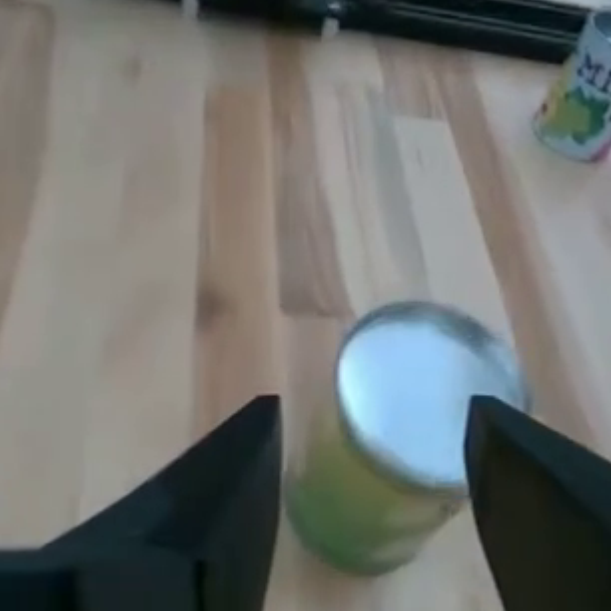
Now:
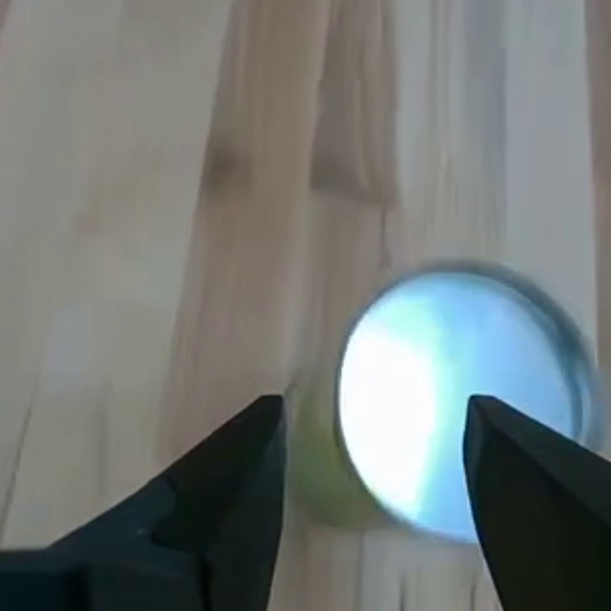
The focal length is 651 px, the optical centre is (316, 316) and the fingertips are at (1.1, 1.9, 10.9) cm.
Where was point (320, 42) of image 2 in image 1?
[271, 210]
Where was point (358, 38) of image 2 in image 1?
[299, 204]
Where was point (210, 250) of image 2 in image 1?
[209, 364]
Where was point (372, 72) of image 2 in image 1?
[314, 227]
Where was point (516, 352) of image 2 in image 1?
[467, 382]
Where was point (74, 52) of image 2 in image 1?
[87, 234]
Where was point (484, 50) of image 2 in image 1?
[395, 203]
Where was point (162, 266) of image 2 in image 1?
[172, 382]
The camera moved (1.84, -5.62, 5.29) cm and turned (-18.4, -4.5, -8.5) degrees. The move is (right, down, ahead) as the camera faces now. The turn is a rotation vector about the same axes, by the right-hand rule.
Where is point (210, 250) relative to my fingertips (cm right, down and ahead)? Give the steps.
Match in image 1: (209, 364)
Lens distortion: small
Corrected for the turn = (209, 364) rotated by (18.4, 4.5, 8.5) degrees = (268, 140)
Disparity in y = 140 - 250 = -110 px
Pixels from centre = 140 - 316 = -176 px
Depth = (focal length * move down - pixels from centre * move ahead) / disparity = (651 * (-5.62) - (-176) * 5.29) / (-110) = (-3658.62 - (-931.04)) / (-110) = -2727.58 / (-110) = 24.8 cm
Right of the camera = (x - centre x) * depth / focal length = (210 - 316) * 24.8 / 651 = -4.0 cm
Down from the camera = (y - centre y) * depth / focal length = (250 - 316) * 24.8 / 651 = -2.5 cm
From the fingertips = (right, down, depth) - fingertips = (-4.0, -2.5, 24.8) - (1.1, 1.9, 10.9) = (-5.1, -4.4, 13.9) cm
Between the fingers? no
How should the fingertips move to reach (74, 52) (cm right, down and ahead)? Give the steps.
Match in image 1: (87, 234)
Lens distortion: small
Corrected for the turn = (87, 234) rotated by (18.4, 4.5, 8.5) degrees = (154, -23)
Disparity in x = 154 - 74 = 80 px
Pixels from centre = 154 - 316 = -162 px
Depth = (focal length * move right - pixels from centre * move ahead) / disparity = (651 * 1.84 - (-162) * 5.29) / 80 = (1197.84 - (-856.98)) / 80 = 2054.82 / 80 = 25.7 cm
Right of the camera = (x - centre x) * depth / focal length = (74 - 316) * 25.7 / 651 = -9.6 cm
Down from the camera = (y - centre y) * depth / focal length = (52 - 316) * 25.7 / 651 = -10.4 cm
From the fingertips = (right, down, depth) - fingertips = (-9.6, -10.4, 25.7) - (1.1, 1.9, 10.9) = (-10.7, -12.3, 14.8) cm
Between the fingers? no
